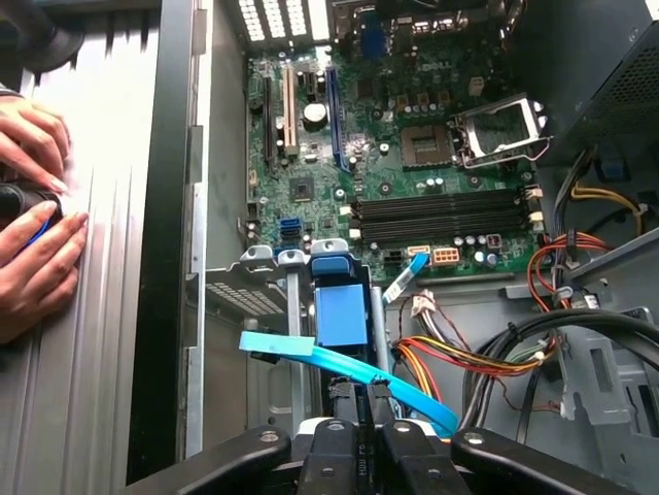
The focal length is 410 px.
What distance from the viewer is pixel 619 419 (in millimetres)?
245

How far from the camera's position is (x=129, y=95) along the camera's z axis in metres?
0.424

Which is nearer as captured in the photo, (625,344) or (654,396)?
(625,344)

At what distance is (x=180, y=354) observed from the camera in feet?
0.544

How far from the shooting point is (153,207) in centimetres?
18.4

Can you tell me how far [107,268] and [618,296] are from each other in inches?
15.66

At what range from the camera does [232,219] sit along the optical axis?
315mm

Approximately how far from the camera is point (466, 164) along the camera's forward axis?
344 mm

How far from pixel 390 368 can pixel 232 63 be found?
29.5 cm

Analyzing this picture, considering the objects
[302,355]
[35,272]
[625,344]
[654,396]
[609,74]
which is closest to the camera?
[302,355]

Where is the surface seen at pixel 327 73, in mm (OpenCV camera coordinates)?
(-1, -168, 381)

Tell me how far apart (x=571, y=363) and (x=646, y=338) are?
59mm

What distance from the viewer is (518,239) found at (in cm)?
32.6

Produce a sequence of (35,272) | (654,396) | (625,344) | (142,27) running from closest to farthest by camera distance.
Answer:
(625,344) → (654,396) → (35,272) → (142,27)

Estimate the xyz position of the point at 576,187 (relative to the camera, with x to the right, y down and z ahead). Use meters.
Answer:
(0.190, -0.050, 0.311)

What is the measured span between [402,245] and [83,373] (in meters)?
0.288

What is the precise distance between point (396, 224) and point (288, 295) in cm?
16.8

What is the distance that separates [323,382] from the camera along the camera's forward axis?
0.577 ft

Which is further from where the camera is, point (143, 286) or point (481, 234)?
point (481, 234)

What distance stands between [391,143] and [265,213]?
12.8 centimetres

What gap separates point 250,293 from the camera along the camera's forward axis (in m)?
0.245

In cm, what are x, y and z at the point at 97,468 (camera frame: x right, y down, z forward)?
(-18.3, 17.0, 31.8)

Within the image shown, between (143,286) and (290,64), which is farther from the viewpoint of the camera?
(290,64)
